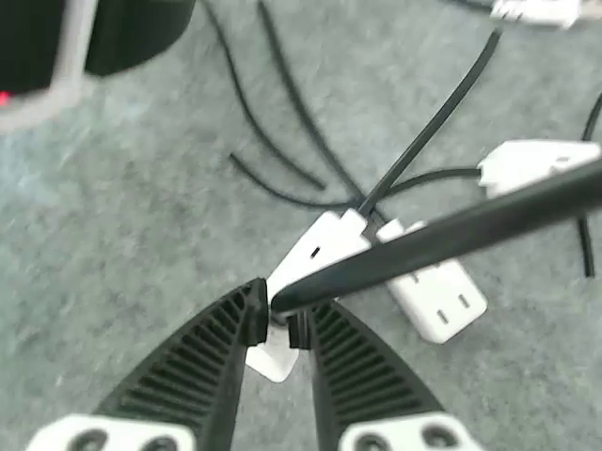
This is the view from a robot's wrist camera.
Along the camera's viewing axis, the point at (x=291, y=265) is 184 mm out.
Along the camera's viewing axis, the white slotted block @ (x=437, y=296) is 189 mm out.
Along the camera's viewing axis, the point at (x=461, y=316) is 188 mm out.
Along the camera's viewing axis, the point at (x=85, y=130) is 205 mm out.
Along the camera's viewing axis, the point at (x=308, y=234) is 187 mm out.
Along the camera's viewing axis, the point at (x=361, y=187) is 213 mm out.
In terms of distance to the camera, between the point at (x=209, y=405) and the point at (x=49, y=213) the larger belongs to the point at (x=49, y=213).
